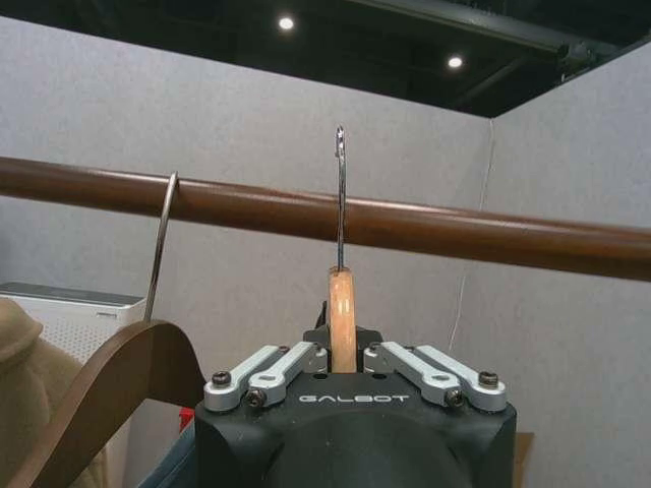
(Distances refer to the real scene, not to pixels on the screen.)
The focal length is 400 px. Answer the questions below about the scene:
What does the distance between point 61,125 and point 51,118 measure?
3.0 centimetres

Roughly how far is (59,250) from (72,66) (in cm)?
48.0

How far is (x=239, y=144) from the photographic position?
1079mm

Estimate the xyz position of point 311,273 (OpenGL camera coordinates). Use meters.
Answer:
(-0.028, -0.077, -1.133)

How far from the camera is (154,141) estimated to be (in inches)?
41.50

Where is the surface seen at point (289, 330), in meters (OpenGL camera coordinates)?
(-0.090, -0.235, -1.114)

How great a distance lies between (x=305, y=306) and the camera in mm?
1113

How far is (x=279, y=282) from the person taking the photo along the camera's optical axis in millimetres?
1119

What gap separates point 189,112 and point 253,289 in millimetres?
509

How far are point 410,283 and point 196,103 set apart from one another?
30.69 inches

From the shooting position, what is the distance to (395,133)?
114.6 cm

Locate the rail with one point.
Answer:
(458, 236)

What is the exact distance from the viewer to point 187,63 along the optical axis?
3.458ft

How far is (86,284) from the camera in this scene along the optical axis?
105.8cm

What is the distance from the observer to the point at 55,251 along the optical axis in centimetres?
104.5
